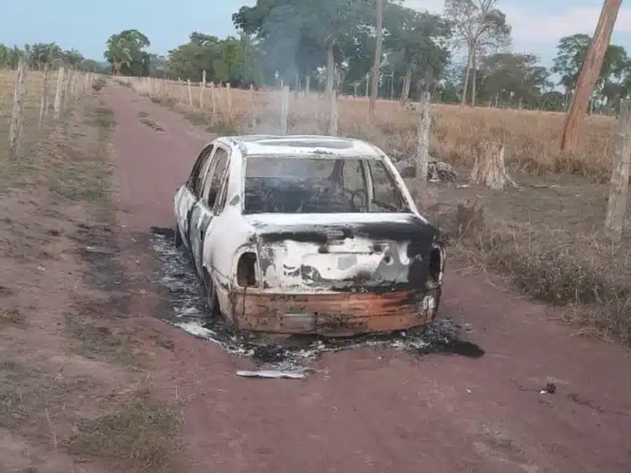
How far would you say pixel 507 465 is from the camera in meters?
3.80

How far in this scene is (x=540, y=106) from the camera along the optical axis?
226ft

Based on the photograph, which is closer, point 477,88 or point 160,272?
point 160,272

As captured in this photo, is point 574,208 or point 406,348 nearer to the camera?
point 406,348

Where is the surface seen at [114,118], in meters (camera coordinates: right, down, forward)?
(-7.97, -4.70, 30.38)

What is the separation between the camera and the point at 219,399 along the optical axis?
4.40 metres

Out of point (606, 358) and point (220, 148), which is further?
point (220, 148)

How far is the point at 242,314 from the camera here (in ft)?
16.9

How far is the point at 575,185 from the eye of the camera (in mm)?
14787

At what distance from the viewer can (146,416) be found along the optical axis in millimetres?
3999

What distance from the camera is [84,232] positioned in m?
9.06

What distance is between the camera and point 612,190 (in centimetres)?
933

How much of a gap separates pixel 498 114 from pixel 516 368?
31.1 meters

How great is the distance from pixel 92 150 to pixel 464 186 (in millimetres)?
8997

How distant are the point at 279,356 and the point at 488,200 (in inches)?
328

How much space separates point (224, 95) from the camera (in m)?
34.7

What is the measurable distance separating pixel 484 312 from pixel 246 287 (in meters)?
2.46

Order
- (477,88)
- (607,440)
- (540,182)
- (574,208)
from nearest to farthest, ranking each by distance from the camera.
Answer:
(607,440) < (574,208) < (540,182) < (477,88)

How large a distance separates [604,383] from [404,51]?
182 feet

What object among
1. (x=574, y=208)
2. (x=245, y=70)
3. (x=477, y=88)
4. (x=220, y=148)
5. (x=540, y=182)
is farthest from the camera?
(x=477, y=88)

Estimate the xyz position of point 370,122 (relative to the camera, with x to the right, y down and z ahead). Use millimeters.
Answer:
(1696, -3508, 23486)

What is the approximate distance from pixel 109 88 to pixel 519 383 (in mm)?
67592

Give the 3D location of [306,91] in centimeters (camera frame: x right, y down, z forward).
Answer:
(-35, -573, 3023)
